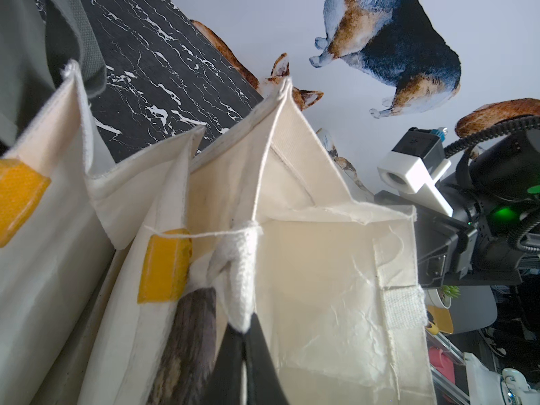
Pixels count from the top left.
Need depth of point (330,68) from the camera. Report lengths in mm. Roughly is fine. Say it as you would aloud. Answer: five hundred forty-five millimetres
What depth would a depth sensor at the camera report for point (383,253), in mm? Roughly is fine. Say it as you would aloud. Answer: two hundred thirty-four millimetres
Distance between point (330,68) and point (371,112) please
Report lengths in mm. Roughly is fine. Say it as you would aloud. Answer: one hundred forty-seven millimetres
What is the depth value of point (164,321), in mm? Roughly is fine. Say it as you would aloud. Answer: one hundred fifteen millimetres
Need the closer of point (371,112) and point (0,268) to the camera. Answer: point (0,268)
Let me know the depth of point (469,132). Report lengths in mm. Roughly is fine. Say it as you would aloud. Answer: five hundred fifty-two millimetres
